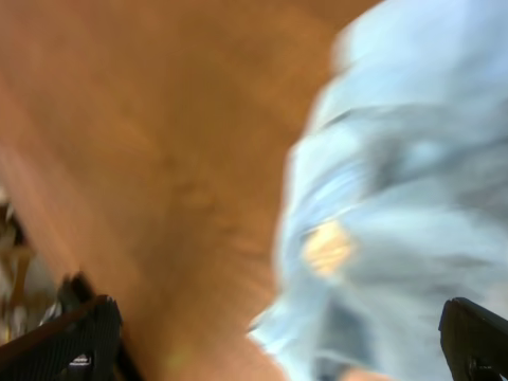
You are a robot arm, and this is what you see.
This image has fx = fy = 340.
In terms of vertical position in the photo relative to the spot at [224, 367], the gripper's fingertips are further up.
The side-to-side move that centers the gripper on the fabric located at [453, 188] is 9.7 cm right.
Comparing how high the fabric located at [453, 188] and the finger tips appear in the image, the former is higher.
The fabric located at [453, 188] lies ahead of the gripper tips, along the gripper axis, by 10.3 cm.
